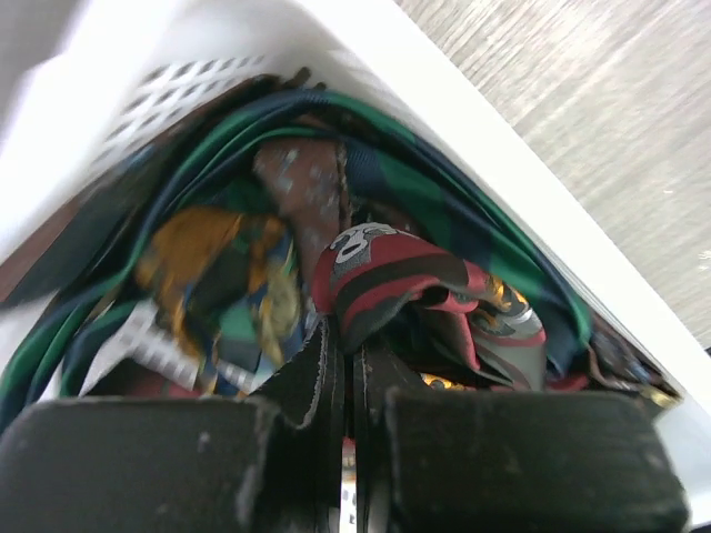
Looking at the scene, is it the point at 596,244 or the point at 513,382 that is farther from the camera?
the point at 513,382

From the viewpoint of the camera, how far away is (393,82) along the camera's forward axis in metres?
0.100

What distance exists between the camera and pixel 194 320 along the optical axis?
213 mm

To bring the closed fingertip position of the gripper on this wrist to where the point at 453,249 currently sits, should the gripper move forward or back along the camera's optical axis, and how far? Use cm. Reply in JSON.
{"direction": "forward", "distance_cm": 4.8}

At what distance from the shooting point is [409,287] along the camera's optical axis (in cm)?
12.3

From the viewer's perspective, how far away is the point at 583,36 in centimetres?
18.6

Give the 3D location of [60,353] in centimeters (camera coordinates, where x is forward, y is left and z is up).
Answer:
(19.4, 13.3, -3.8)

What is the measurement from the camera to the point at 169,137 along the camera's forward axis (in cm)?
14.5

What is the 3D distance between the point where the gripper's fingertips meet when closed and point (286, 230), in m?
0.063

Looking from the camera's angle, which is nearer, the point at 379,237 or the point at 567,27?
the point at 379,237

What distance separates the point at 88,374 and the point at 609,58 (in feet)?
0.939

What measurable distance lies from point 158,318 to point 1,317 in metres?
0.069

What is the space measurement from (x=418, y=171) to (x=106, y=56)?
0.389ft

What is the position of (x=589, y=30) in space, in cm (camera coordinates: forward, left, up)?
(18.5, -10.0, 10.2)

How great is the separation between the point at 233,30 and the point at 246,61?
0.034 m

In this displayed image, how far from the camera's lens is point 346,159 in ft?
0.610

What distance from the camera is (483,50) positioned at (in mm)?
190

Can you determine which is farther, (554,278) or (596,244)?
(554,278)

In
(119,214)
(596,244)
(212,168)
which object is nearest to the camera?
(596,244)

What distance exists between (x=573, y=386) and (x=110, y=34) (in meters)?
0.243

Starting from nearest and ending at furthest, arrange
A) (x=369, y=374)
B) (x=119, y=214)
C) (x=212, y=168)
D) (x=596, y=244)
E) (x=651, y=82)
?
(x=369, y=374) < (x=596, y=244) < (x=119, y=214) < (x=212, y=168) < (x=651, y=82)

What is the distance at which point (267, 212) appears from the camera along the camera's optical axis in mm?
192

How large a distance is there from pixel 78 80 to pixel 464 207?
0.139 meters

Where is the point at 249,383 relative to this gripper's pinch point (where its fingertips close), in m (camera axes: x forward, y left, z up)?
(0.128, 0.065, -0.055)

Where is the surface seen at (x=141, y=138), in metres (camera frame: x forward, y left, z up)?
(0.134, 0.067, 0.041)

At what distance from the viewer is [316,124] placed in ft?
0.596

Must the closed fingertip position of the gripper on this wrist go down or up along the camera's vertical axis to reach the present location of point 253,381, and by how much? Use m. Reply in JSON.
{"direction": "down", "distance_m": 0.053}
